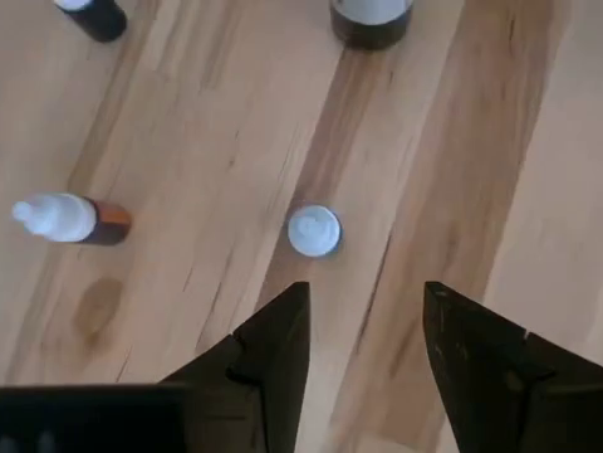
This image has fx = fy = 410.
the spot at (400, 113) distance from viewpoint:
0.172 metres.
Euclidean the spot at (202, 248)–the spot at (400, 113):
0.102 metres.
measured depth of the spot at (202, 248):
0.178 metres.
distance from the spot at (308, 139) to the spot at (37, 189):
0.125 metres.
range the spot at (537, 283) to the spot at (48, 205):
0.185 metres.
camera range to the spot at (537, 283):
0.157 metres.
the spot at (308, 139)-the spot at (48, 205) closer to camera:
The spot at (48, 205).
